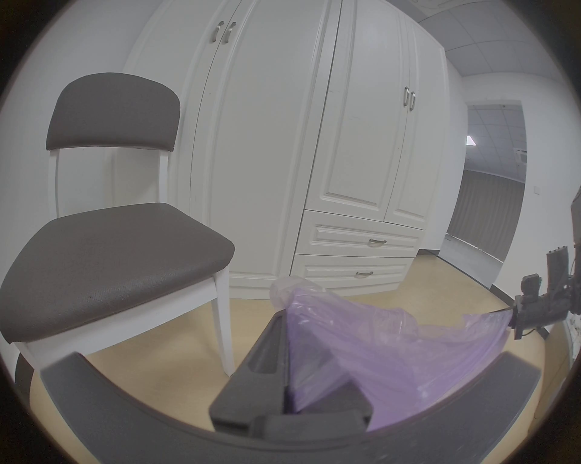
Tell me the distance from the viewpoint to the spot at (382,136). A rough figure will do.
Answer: The distance between the lens and the spot at (382,136) is 0.52 m.
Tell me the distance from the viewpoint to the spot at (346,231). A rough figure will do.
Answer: The distance between the lens and the spot at (346,231) is 0.64 m.
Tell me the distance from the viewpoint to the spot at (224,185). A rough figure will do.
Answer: The distance between the lens and the spot at (224,185) is 0.48 m.
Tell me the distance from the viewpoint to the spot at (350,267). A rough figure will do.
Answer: The distance between the lens and the spot at (350,267) is 0.72 m.
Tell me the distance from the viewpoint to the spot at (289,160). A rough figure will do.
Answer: The distance between the lens and the spot at (289,160) is 0.49 m.
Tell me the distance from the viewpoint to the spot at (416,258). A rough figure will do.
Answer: The distance between the lens and the spot at (416,258) is 1.58 m.
